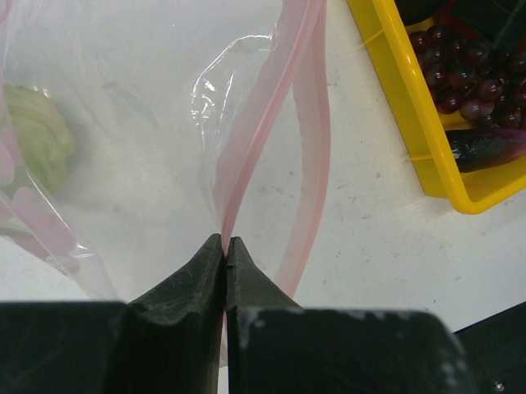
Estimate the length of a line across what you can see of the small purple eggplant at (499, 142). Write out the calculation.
Real span: about 3.6 cm
Endpoints: (499, 128), (501, 164)
Span in pixels = sqrt((501 - 499)^2 + (164 - 128)^2) = 36 px
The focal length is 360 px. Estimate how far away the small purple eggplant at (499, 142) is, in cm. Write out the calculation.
Depth = focal length * real span / span in pixels = 360 * 3.6 / 36 = 36.0 cm
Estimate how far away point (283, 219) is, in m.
0.350
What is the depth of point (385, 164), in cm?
36.8
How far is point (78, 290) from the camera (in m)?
0.318
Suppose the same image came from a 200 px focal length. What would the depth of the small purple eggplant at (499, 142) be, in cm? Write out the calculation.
Depth = focal length * real span / span in pixels = 200 * 3.6 / 36 = 20.0 cm
